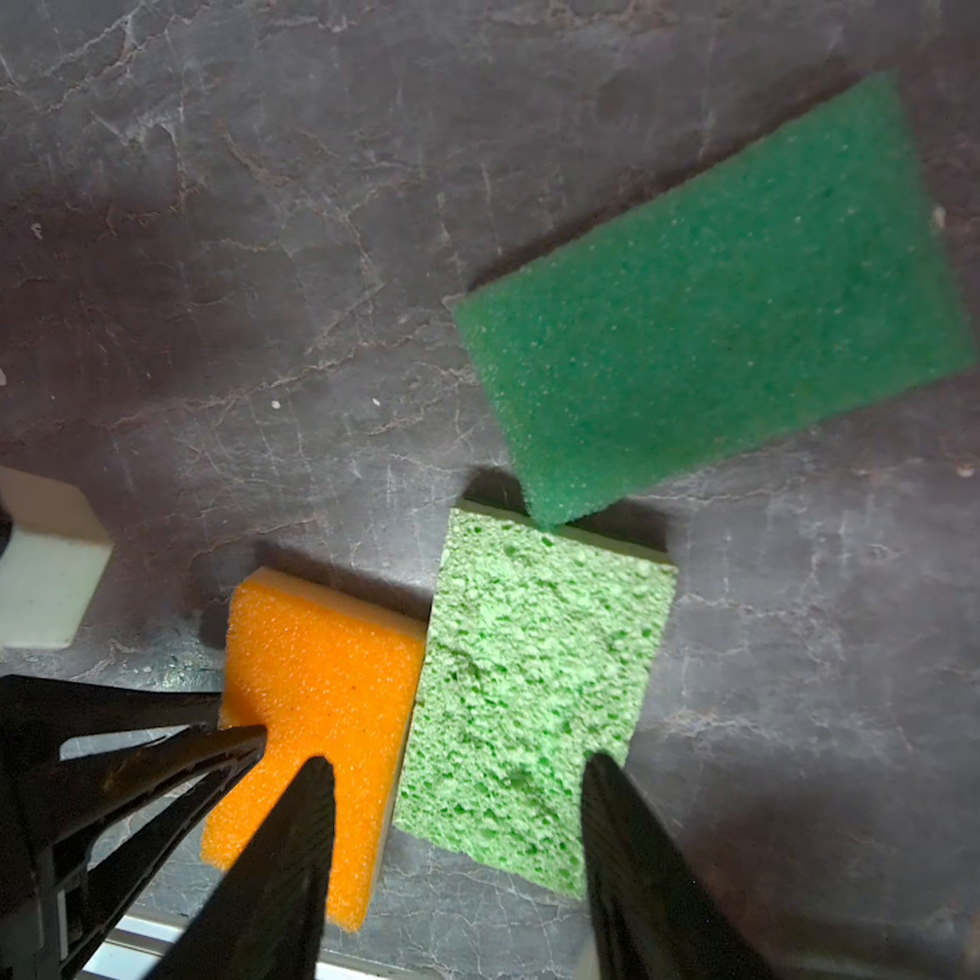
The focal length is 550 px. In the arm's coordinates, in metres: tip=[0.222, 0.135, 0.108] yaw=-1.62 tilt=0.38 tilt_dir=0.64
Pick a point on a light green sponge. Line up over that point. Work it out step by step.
Light green sponge: at (550, 607)
Spot straight below the gripper: (516, 607)
Error right in the picture ≈ 0.010 m
Error up in the picture ≈ 0.001 m
Picture right, in the arm's axes = (cos(yaw), sin(yaw)) = (cos(-1.62), sin(-1.62)) = (-0.049, -0.999)
Picture up, in the arm's axes = (-sin(yaw), cos(yaw)) = (0.999, -0.049)
Move = error right × picture right + error up × picture up = 0.010 × (-0.049, -0.999) + 0.001 × (0.999, -0.049) = (0.001, -0.010) m
Target = tip + move = (0.222, 0.135) + (0.001, -0.010) = (0.223, 0.125) m
Length of the move = √(0.001² + (-0.010)²) = 0.010 m
Already lined up (within 0.02 m)? 0.010 < 0.02, so yes
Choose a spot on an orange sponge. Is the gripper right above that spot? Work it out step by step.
Orange sponge: at (322, 655)
Spot straight below the gripper: (516, 607)
Error right in the picture ≈ -0.068 m
Error up in the picture ≈ -0.023 m
Picture right, in the arm's axes = (cos(yaw), sin(yaw)) = (cos(-1.62), sin(-1.62)) = (-0.049, -0.999)
Picture up, in the arm's axes = (-sin(yaw), cos(yaw)) = (0.999, -0.049)
Move = error right × picture right + error up × picture up = -0.068 × (-0.049, -0.999) + (-0.023) × (0.999, -0.049) = (-0.020, 0.069) m
Target = tip + move = (0.222, 0.135) + (-0.020, 0.069) = (0.202, 0.204) m
Length of the move = √((-0.020)² + 0.069²) = 0.072 m
Lined up (within 0.02 m)? 0.072 ≥ 0.02, so no
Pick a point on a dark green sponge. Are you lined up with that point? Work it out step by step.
Dark green sponge: at (757, 304)
Spot straight below the gripper: (516, 607)
Error right in the picture ≈ 0.060 m
Error up in the picture ≈ 0.085 m
Picture right, in the arm's axes = (cos(yaw), sin(yaw)) = (cos(-1.62), sin(-1.62)) = (-0.049, -0.999)
Picture up, in the arm's axes = (-sin(yaw), cos(yaw)) = (0.999, -0.049)
Move = error right × picture right + error up × picture up = 0.060 × (-0.049, -0.999) + 0.085 × (0.999, -0.049) = (0.082, -0.064) m
Target = tip + move = (0.222, 0.135) + (0.082, -0.064) = (0.304, 0.071) m
Length of the move = √(0.082² + (-0.064)²) = 0.104 m
Lined up (within 0.02 m)? 0.104 ≥ 0.02, so no
